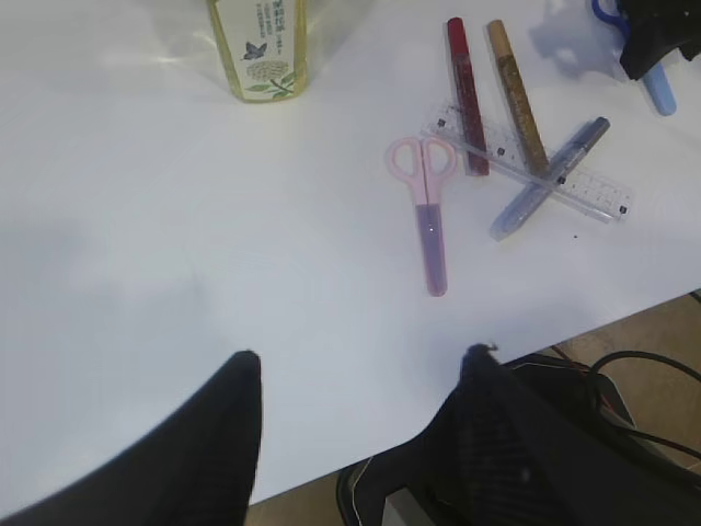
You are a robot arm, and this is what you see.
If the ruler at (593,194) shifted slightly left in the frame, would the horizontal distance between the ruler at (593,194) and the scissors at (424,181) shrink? yes
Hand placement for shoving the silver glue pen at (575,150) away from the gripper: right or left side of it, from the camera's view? left
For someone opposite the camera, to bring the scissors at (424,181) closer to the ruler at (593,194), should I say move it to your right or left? left
